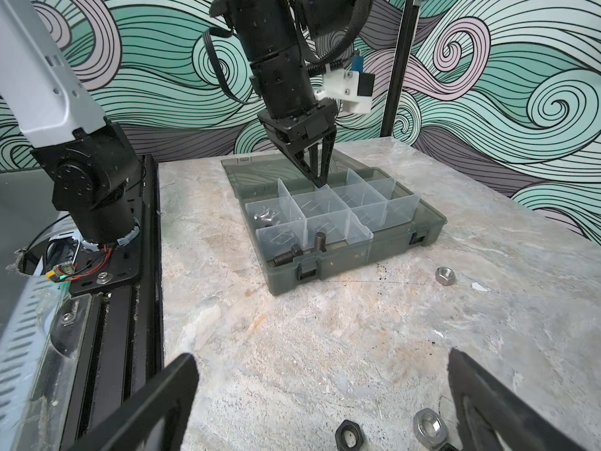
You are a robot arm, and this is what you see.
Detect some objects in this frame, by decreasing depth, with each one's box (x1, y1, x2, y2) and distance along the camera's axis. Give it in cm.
1. gray plastic organizer box: [222, 150, 447, 295], 36.7 cm
2. black hex nut: [335, 419, 364, 451], 21.5 cm

